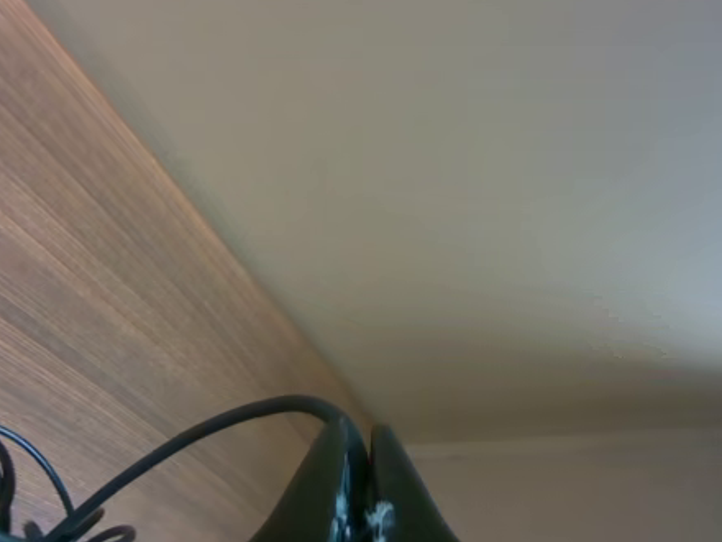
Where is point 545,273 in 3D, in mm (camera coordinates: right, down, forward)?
(218, 3, 628)

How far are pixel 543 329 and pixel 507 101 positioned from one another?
1.159ft

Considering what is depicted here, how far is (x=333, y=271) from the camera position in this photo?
26.24 inches

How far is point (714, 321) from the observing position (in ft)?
2.162

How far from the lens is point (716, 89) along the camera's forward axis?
43.6cm

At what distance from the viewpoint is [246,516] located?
57.9cm

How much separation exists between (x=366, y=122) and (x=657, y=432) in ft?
2.302

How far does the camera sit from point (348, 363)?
2.703 ft

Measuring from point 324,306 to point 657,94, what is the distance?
45.4 cm

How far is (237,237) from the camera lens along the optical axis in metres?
0.636

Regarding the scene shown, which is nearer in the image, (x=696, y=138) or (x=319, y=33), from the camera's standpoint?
(x=319, y=33)

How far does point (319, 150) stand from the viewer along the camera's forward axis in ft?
1.735

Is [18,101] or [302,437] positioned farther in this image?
[302,437]

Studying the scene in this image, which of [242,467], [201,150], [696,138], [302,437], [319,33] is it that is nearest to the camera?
[319,33]

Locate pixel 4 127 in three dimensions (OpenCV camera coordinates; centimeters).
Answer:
(-27.0, -10.9, 39.9)

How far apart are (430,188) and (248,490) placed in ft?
1.259

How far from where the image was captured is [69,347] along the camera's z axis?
16.45 inches

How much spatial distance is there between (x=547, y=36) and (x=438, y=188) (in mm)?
178

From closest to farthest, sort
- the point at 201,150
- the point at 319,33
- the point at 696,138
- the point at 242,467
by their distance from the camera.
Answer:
the point at 319,33 < the point at 696,138 < the point at 201,150 < the point at 242,467

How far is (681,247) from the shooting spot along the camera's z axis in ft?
1.880

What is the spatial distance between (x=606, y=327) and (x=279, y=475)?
0.456 meters

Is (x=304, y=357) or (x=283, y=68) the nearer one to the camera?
(x=283, y=68)

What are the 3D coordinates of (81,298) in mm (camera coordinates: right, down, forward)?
(-229, 22, 436)
